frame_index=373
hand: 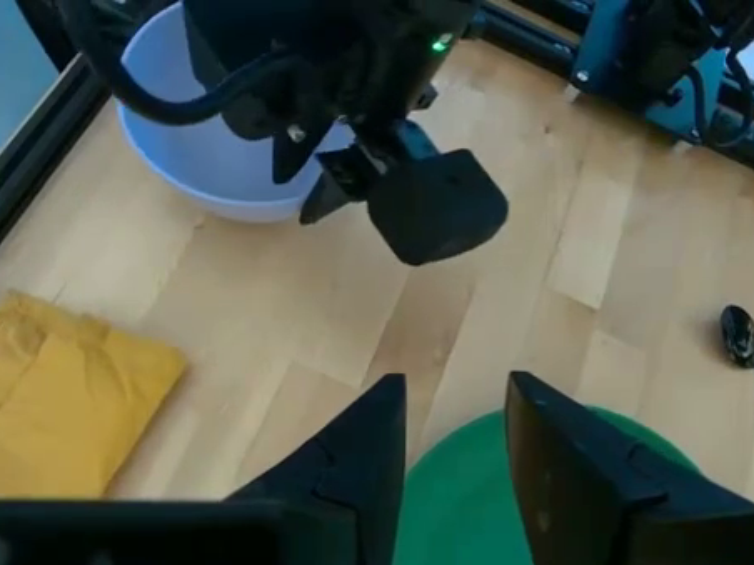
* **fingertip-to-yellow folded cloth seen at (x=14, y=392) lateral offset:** left 9.2 inches
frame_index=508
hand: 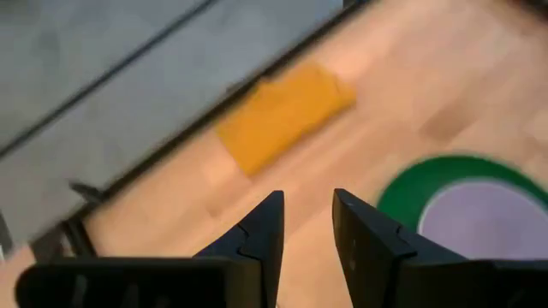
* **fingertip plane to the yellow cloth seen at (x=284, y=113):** 14.8 inches
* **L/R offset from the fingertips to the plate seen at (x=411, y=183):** right 7.4 inches
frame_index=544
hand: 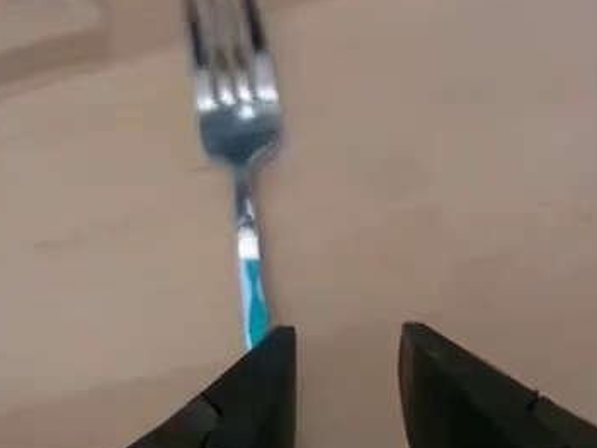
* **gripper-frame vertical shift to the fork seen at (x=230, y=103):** up 1.6 inches
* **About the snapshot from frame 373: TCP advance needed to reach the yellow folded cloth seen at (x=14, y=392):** 6.6 inches
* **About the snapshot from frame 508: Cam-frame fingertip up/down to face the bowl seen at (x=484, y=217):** down
